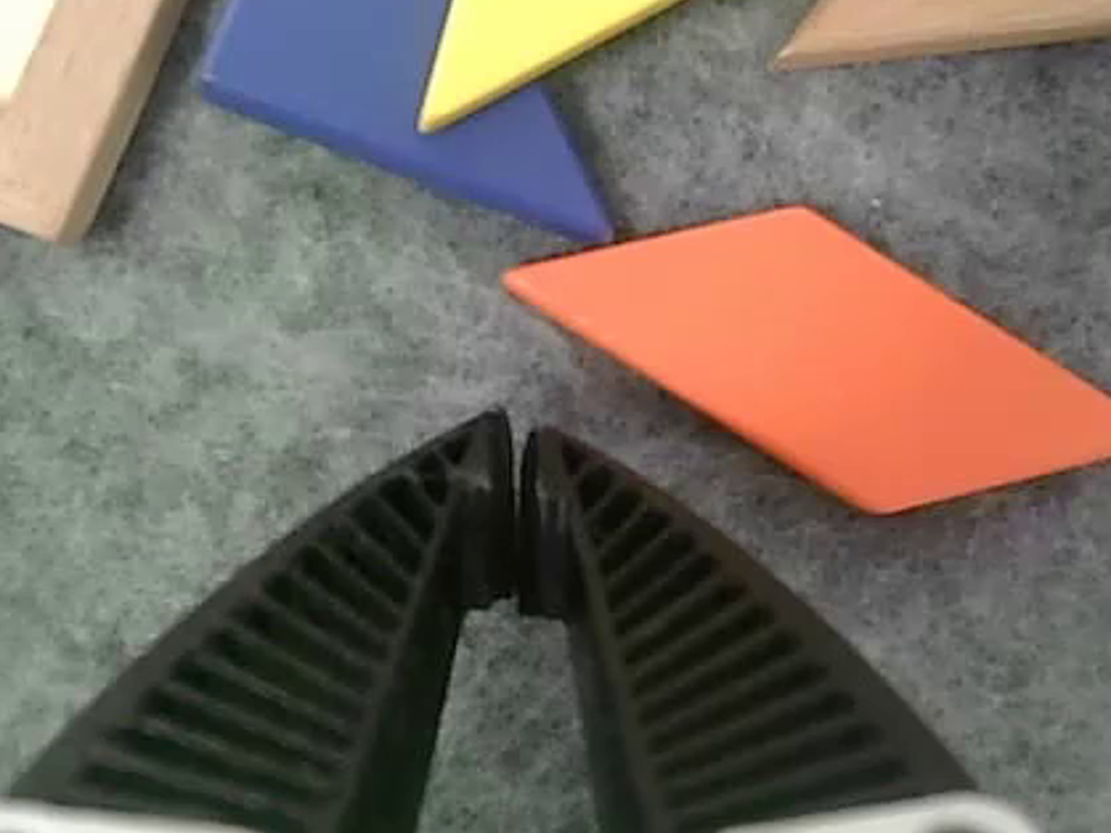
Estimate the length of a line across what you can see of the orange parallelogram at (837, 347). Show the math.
Real size ≈ 2.5 cm
Endpoints: (771, 454), (892, 261)
Size in the image = √((892 − 771)² + (454 − 261)²) = 228 px
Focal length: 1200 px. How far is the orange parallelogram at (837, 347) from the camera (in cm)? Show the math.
Distance = focal length × real size ÷ size in the image = 1200 × 2.5 ÷ 228 = 13.2 cm
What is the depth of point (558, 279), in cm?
12.9
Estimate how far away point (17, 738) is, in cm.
12.5
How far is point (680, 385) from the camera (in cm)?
12.8
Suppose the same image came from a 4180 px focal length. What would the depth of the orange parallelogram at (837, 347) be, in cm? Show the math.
Distance = focal length × real size ÷ size in the image = 4180 × 2.5 ÷ 228 = 45.8 cm
